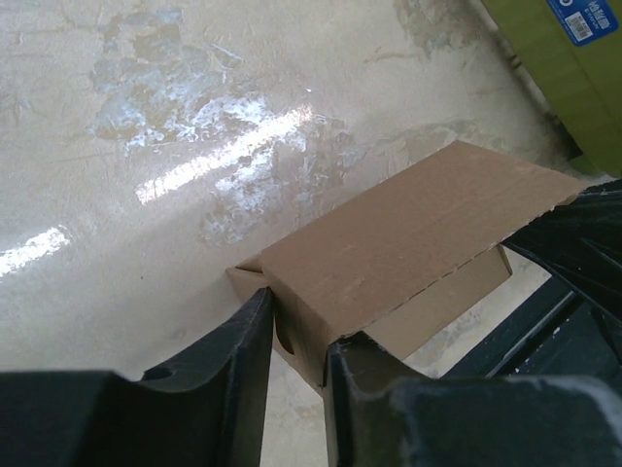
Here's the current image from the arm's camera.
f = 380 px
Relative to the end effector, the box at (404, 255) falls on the right.
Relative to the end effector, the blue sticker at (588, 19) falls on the right.
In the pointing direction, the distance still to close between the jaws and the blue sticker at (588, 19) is 18 cm.
